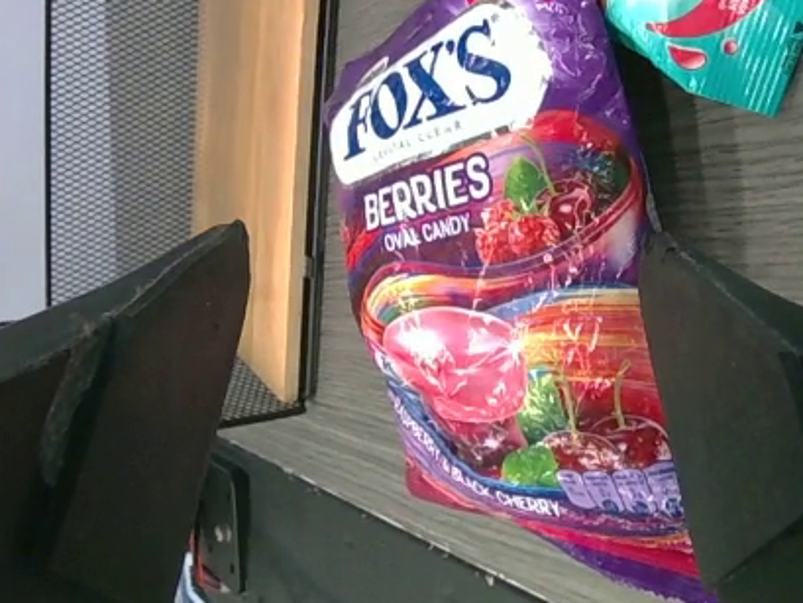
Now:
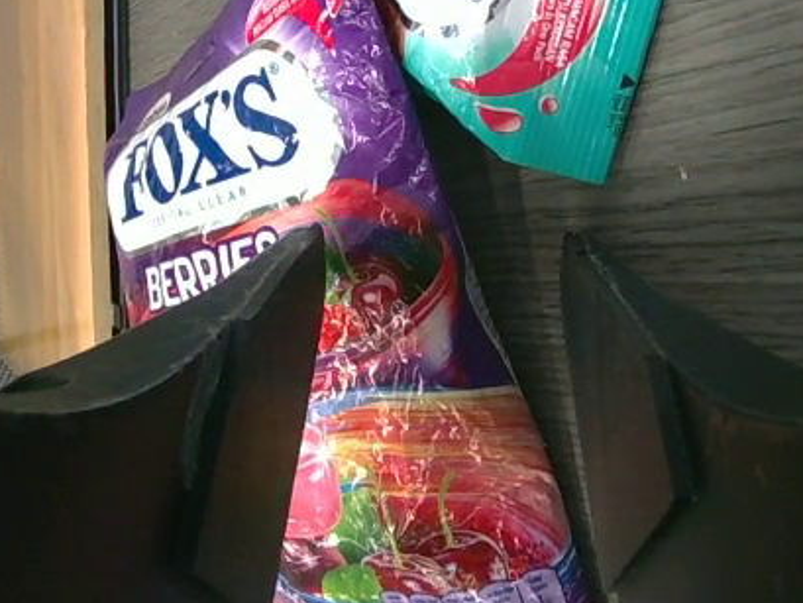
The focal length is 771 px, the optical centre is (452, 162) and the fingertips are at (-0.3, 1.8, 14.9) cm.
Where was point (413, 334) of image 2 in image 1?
[600, 240]
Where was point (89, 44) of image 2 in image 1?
[304, 30]
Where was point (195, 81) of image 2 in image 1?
[417, 39]
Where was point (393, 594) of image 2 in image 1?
[567, 472]
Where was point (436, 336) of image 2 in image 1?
[621, 242]
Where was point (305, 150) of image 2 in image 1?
[515, 88]
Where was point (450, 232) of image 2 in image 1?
[637, 155]
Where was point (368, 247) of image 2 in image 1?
[567, 165]
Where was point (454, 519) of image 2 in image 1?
[626, 406]
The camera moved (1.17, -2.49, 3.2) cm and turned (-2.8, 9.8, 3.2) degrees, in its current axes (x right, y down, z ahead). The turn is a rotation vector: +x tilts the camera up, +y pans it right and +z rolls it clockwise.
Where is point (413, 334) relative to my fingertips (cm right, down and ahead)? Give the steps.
Same point in image 1: (600, 240)
Lens distortion: small
With the camera's turn undone = (600, 240) rotated by (2.8, -9.8, -3.2) degrees = (469, 196)
Shift in y = 196 - 334 = -138 px
Pixels from centre = 196 - 162 = 34 px
Depth = (focal length * move down - pixels from centre * move ahead) / shift = (771 * (-2.49) - 34 * 3.2) / (-138) = (-1919.79 - 108.8) / (-138) = -2028.59 / (-138) = 14.7 cm
Right of the camera = (x - centre x) * depth / focal length = (413 - 452) * 14.7 / 771 = -0.7 cm
Down from the camera = (y - centre y) * depth / focal length = (334 - 162) * 14.7 / 771 = 3.3 cm
Offset = (right, down, depth) - fingertips = (-0.7, 3.3, 14.7) - (-0.3, 1.8, 14.9) = (-0.4, 1.5, -0.2) cm
Between the fingers? yes
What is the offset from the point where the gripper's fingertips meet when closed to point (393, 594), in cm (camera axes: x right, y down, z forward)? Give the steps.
Same point in image 1: (567, 472)
Lens distortion: small
With the camera's turn undone = (567, 472) rotated by (2.8, -9.8, -3.2) degrees = (449, 422)
Shift in y = 422 - 594 = -172 px
Pixels from centre = 422 - 162 = 260 px
Depth = (focal length * move down - pixels from centre * move ahead) / shift = (771 * (-2.49) - 260 * 3.2) / (-172) = (-1919.79 - 832) / (-172) = -2751.79 / (-172) = 16.0 cm
Right of the camera = (x - centre x) * depth / focal length = (393 - 452) * 16.0 / 771 = -1.2 cm
Down from the camera = (y - centre y) * depth / focal length = (594 - 162) * 16.0 / 771 = 9.0 cm
Offset = (right, down, depth) - fingertips = (-1.2, 9.0, 16.0) - (-0.3, 1.8, 14.9) = (-0.9, 7.2, 1.1) cm
Between the fingers? no
